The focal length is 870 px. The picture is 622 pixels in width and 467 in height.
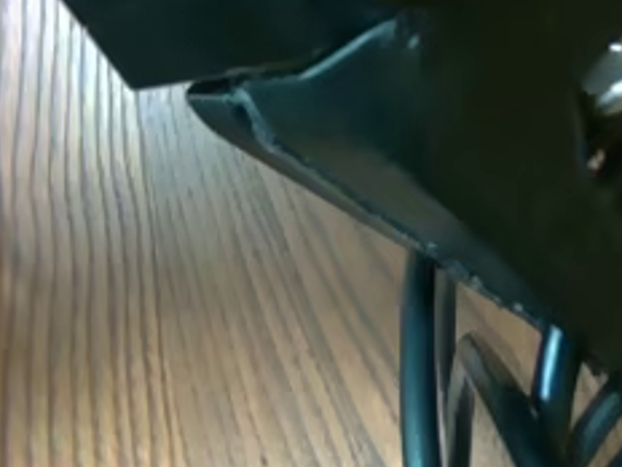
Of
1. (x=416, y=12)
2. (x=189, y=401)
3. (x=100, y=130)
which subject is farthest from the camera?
(x=100, y=130)

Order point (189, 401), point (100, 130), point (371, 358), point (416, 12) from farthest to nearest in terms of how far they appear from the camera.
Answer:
1. point (100, 130)
2. point (189, 401)
3. point (371, 358)
4. point (416, 12)

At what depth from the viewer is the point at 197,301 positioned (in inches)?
11.72

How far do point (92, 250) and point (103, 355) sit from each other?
0.04 meters

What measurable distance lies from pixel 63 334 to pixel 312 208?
98mm

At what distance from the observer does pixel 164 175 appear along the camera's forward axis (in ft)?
1.09

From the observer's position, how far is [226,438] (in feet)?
0.88

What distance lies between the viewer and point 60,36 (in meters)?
0.40

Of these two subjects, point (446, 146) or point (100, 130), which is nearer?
point (446, 146)

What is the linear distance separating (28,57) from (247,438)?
216 millimetres

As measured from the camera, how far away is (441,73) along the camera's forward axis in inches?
2.26

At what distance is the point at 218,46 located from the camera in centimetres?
7.1

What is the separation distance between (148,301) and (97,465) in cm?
5.6

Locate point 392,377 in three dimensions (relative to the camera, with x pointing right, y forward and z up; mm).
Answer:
(24, 252, -42)

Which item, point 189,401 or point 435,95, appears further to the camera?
point 189,401

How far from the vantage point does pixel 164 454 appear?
27.6 cm

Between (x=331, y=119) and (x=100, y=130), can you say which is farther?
(x=100, y=130)

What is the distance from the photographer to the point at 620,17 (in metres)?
0.06

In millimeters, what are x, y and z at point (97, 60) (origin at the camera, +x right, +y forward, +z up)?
(-83, 381, 69)

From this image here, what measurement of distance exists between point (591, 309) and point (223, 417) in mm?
207

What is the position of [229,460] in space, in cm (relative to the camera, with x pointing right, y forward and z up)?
(-2.4, 26.4, -6.8)

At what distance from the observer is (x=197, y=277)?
0.30m

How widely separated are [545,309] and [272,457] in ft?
0.62
